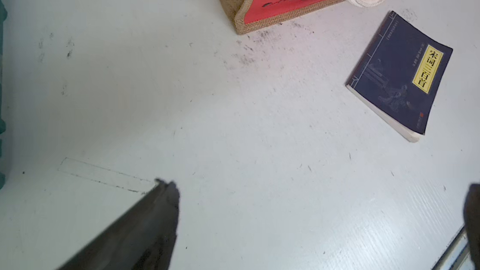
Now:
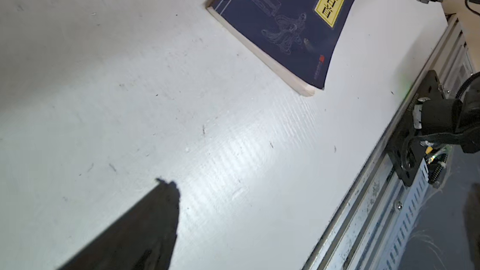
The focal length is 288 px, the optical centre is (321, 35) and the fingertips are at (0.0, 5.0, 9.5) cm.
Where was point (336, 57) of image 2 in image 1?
[434, 115]
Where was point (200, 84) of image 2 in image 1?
[346, 128]
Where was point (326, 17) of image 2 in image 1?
[421, 86]
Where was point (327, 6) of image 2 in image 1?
[422, 79]
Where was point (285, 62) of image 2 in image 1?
[395, 117]
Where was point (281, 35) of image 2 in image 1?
[390, 100]
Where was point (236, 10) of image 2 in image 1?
[361, 85]
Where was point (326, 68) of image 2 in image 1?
[425, 121]
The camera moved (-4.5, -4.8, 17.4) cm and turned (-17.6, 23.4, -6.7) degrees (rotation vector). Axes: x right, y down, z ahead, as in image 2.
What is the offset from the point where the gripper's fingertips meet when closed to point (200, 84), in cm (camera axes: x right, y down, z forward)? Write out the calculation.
Match in image 1: (346, 128)
Lens distortion: small, but non-square pixels can throw off triangulation
Estimated depth: about 23.3 cm
Right of the camera: about -9.8 cm
Down from the camera: about 3.7 cm
Offset = (right, down, depth) - fingertips = (-9.8, 3.7, 23.3) - (0.0, 5.0, 9.5) = (-9.8, -1.3, 13.8) cm
If I closed now, would that point be between the fingertips? no
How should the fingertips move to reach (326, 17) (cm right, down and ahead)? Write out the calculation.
Match in image 1: (421, 86)
Lens distortion: small
Corrected for the turn = (421, 86) rotated by (17.6, -23.4, 6.7) degrees = (298, -1)
Disparity in x = 298 - 326 = -28 px
Pixels from centre = 298 - 321 = -23 px
Depth = (focal length * move right - pixels from centre * move ahead) / disparity = (288 * (-4.5) - (-23) * 17.4) / (-28) = (-1296 - (-400.2)) / (-28) = -895.8 / (-28) = 32.0 cm
Right of the camera = (x - centre x) * depth / focal length = (326 - 321) * 32.0 / 288 = 0.6 cm
Down from the camera = (y - centre y) * depth / focal length = (17 - 35) * 32.0 / 288 = -2.0 cm
Offset = (right, down, depth) - fingertips = (0.6, -2.0, 32.0) - (0.0, 5.0, 9.5) = (0.6, -7.0, 22.5) cm
If I closed now, would that point be between the fingertips? no
